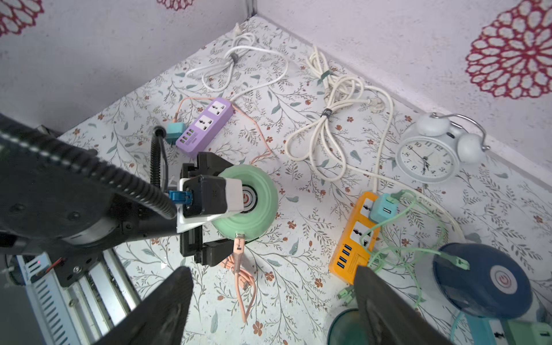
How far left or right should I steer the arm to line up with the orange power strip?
right by 13.1 centimeters
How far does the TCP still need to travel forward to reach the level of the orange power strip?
approximately 17.6 centimeters
